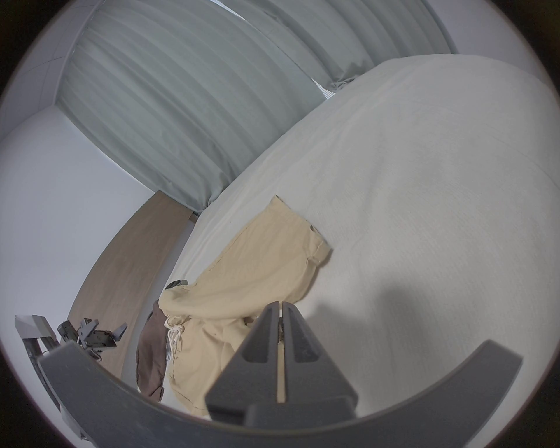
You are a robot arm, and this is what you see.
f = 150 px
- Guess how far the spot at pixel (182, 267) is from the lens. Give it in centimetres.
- Around 68.9cm.
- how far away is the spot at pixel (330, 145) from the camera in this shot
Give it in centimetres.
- Close to 32.4cm.
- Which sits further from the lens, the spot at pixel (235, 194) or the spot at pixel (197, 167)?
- Probably the spot at pixel (197, 167).
